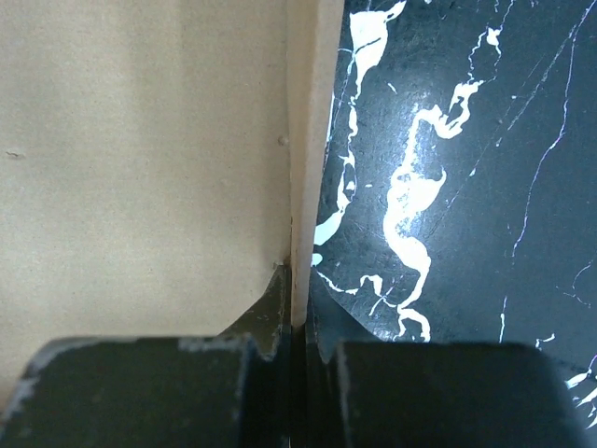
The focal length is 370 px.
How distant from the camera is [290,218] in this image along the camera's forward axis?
14.0 centimetres

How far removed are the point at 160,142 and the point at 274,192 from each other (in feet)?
0.14

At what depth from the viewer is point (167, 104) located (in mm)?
118

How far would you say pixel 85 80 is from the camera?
0.11 meters

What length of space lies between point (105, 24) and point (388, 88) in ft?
0.30

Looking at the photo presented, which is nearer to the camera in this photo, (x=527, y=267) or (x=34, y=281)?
(x=34, y=281)

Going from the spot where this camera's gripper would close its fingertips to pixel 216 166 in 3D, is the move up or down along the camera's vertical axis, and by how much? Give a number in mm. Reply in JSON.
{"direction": "up", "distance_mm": 41}

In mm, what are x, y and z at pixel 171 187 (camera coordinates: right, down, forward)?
(-47, -15, 130)

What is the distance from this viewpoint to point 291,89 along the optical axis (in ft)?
0.40

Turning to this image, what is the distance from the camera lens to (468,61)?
13.0 cm

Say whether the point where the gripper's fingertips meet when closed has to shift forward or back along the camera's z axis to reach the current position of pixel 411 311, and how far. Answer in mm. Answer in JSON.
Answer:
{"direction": "forward", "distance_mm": 22}

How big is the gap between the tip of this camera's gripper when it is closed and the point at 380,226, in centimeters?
3.9

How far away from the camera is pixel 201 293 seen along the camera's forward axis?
0.15m

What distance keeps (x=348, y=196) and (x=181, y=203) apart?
6.3 centimetres

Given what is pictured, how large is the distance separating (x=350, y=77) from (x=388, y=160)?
34 mm

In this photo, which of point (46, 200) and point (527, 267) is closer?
point (46, 200)

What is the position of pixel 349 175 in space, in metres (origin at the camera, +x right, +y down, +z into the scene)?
(0.018, -0.020, 0.141)

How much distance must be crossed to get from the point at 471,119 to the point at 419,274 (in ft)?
0.22

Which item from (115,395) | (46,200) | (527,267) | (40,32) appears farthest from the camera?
(527,267)

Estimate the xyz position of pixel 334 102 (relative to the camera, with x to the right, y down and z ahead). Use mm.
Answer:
(11, -44, 129)

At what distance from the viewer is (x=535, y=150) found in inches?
5.83

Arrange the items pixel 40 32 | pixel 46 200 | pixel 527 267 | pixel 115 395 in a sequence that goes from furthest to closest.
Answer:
pixel 527 267 > pixel 46 200 > pixel 40 32 > pixel 115 395

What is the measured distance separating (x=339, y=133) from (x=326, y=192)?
2.3 cm

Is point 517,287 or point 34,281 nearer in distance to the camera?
point 34,281

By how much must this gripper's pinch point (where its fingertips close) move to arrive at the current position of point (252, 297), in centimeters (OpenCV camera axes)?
(-1.9, 1.0, 0.4)

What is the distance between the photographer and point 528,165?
150mm

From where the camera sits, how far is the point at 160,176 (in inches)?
5.03
